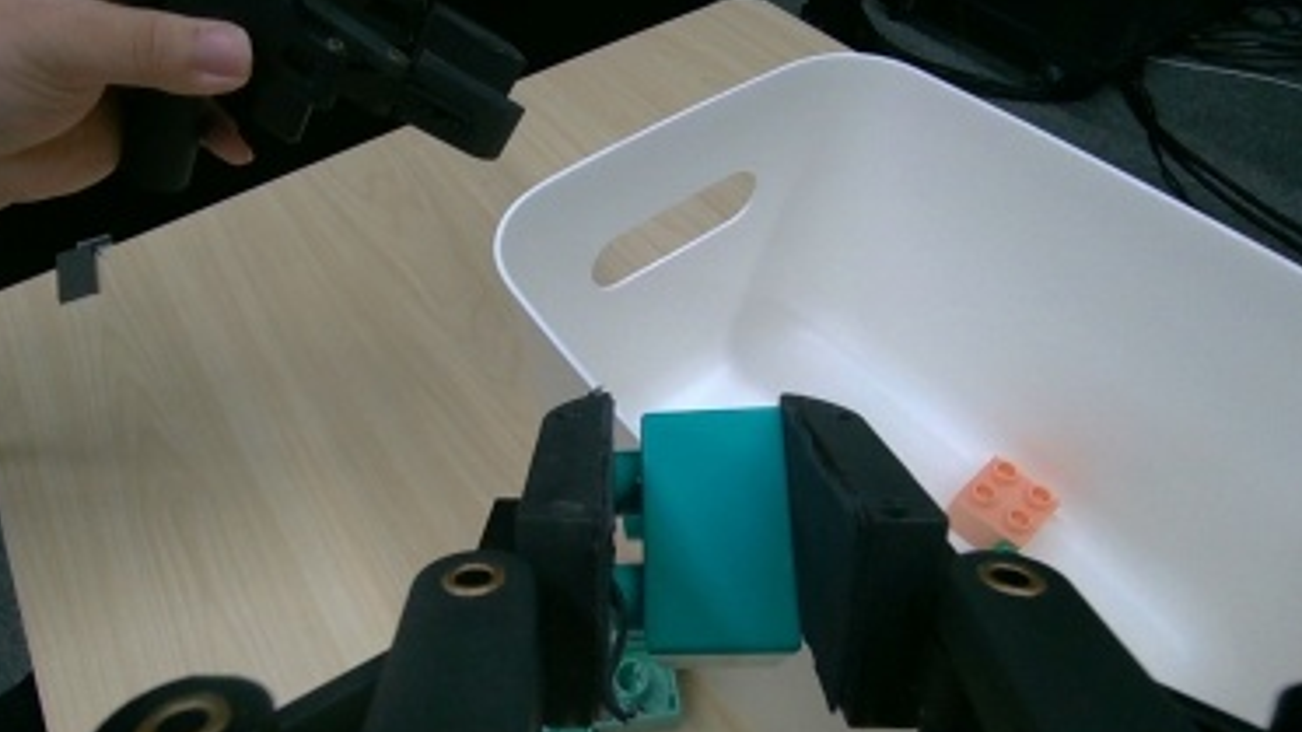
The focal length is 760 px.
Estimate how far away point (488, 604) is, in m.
0.07
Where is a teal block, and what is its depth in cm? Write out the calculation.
Pixel: (715, 495)
Edge pixels: (712, 410), (723, 655)
Size in the image = sqrt((723 - 712)^2 + (655 - 410)^2) = 245 px
Real size ≈ 3.1 cm
Depth = focal length * real size / size in the image = 760 * 3.1 / 245 = 9.6 cm
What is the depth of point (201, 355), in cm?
40.7
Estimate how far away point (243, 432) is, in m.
0.38
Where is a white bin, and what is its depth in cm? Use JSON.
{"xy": [953, 281], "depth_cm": 31.7}
